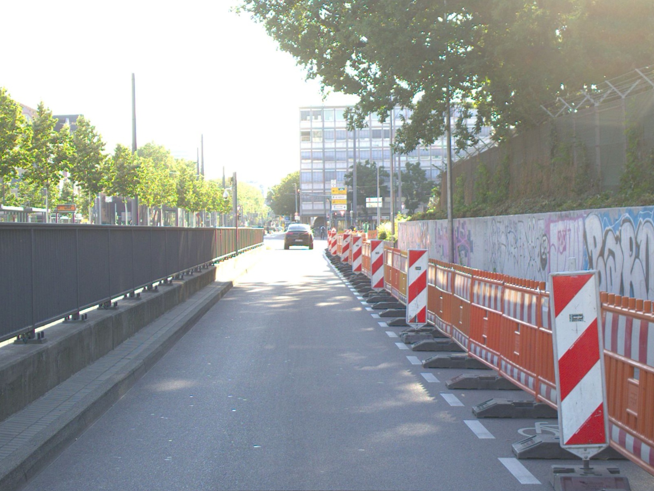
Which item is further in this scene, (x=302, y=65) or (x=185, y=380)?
(x=302, y=65)

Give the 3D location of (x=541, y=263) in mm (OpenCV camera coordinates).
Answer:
(4245, 347, 27832)

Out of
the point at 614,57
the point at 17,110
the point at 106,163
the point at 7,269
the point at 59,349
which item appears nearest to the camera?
the point at 7,269

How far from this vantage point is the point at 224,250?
37249 mm

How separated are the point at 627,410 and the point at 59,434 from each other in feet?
12.5

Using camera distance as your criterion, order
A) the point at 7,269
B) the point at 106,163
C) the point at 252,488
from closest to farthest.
the point at 252,488 < the point at 7,269 < the point at 106,163

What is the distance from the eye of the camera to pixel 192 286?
980 inches

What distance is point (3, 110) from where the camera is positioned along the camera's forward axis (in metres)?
40.4

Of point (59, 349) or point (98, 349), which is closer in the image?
point (59, 349)

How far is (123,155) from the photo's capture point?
61279mm

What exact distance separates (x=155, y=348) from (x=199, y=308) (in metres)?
7.77

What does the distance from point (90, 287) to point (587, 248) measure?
36.2ft

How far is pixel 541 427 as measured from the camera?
1134cm

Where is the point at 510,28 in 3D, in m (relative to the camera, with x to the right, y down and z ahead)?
(4.79, -5.63, 36.79)

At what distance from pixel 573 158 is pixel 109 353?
1991 centimetres

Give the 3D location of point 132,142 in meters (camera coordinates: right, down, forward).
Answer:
(-9.77, -5.15, 70.35)

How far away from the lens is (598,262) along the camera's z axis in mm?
22397

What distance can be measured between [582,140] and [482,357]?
56.5 ft

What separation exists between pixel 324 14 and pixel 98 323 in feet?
106

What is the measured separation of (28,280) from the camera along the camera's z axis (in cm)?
1133

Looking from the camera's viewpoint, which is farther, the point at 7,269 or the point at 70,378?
the point at 70,378

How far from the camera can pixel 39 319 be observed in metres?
11.7

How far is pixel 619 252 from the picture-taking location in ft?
68.4
